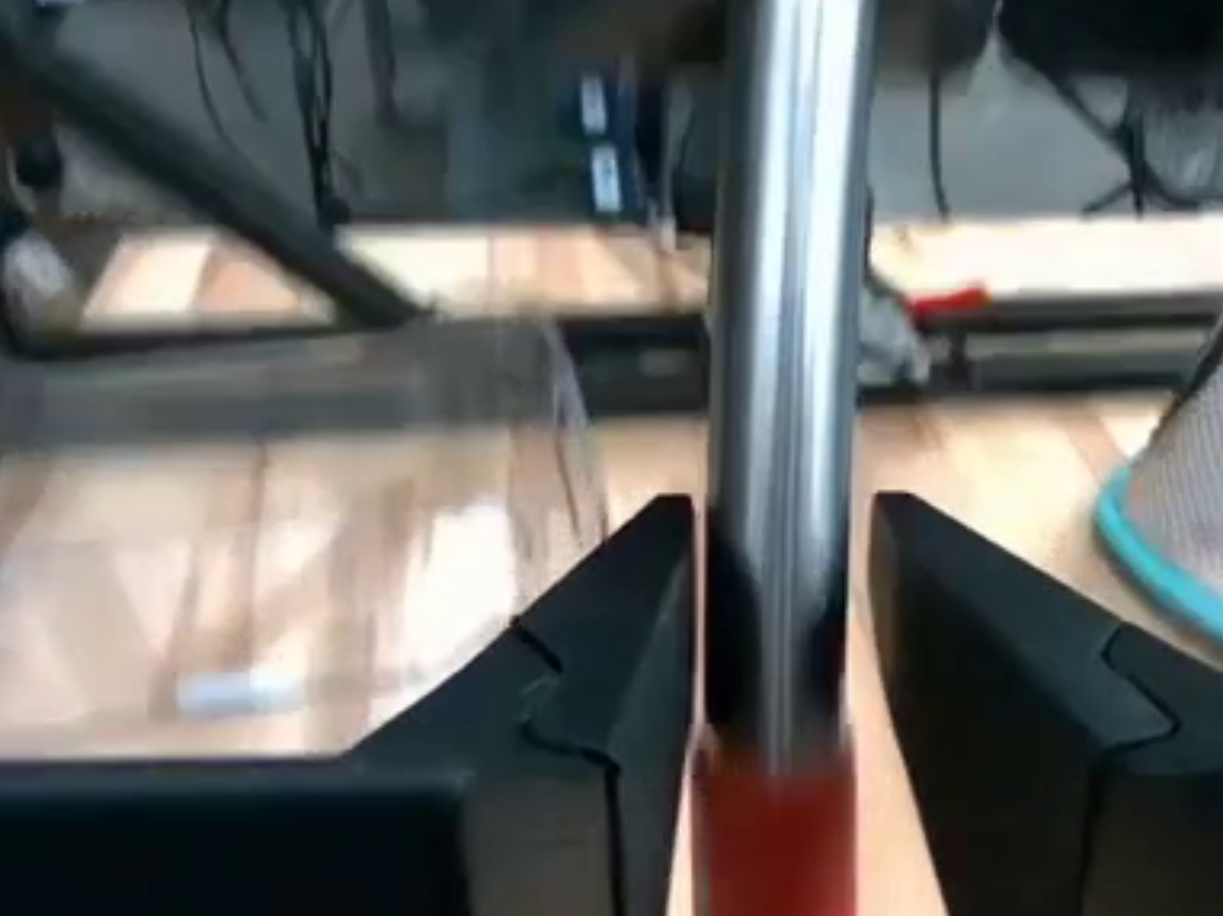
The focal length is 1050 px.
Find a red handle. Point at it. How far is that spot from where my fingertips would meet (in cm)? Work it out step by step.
Where the fingertips would meet: at (808, 551), depth ≈ 10.9 cm
Red handle: at (773, 827), depth ≈ 9.7 cm
Ahead = object depth - fingertip depth = 9.7 - 10.9 = -1.2 cm
Right of the fingertips ≈ -0.4 cm
Down from the fingertips ≈ 2.4 cm
Total distance = √(ahead² + right² + down²) = √((-1.2)² + (-0.4)² + 2.4²) = 2.7 cm
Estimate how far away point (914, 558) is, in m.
0.09
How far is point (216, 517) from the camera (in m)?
0.46
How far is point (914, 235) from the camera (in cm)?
68.8
